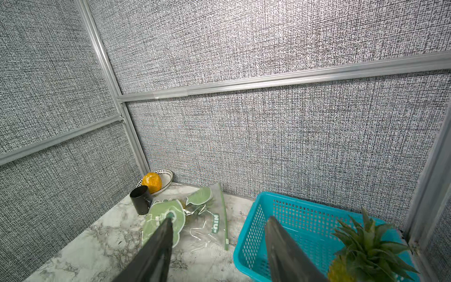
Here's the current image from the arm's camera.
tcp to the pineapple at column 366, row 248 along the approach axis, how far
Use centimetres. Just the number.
10.8
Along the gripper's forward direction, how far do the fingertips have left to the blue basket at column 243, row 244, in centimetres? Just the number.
20.9
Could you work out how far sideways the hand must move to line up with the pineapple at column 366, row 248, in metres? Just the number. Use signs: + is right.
0.260
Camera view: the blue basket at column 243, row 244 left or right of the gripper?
right
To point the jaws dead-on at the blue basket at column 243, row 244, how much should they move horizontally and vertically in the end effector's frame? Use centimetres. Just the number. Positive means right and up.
(6.5, -36.2)
